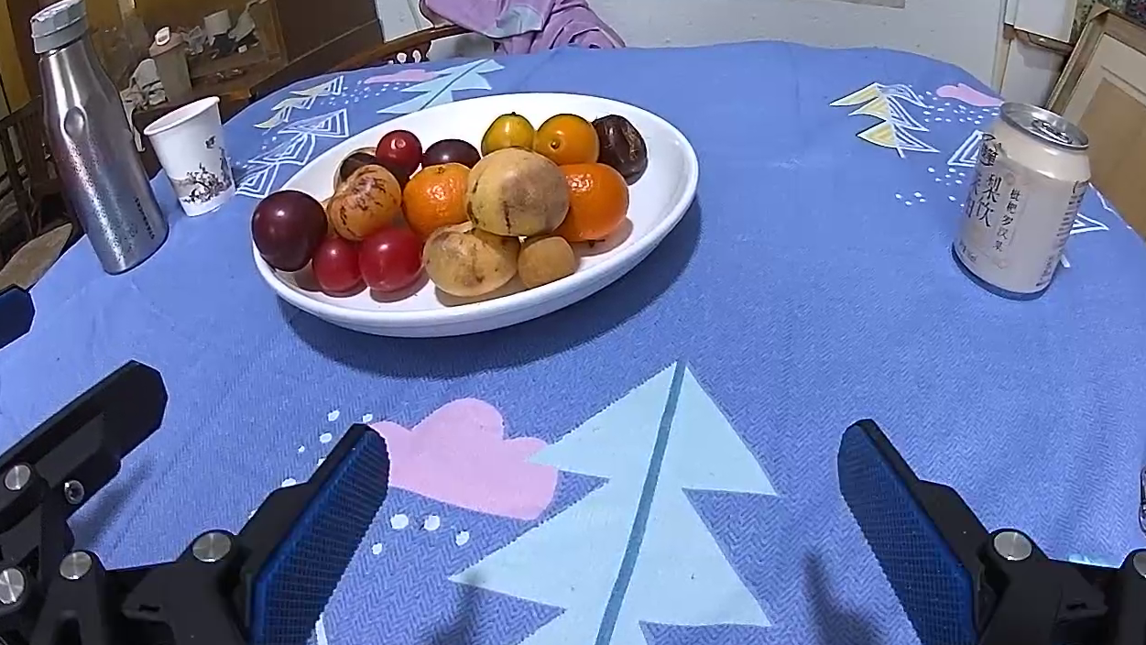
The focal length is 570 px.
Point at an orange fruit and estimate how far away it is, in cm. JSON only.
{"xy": [599, 192], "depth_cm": 27.3}
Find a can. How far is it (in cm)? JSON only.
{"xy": [1031, 176], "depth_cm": 21.6}
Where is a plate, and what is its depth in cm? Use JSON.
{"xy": [395, 316], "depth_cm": 21.0}
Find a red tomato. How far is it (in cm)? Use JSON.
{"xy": [390, 258], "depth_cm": 25.7}
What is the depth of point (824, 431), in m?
0.20
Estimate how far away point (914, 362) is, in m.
0.23
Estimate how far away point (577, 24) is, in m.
1.02
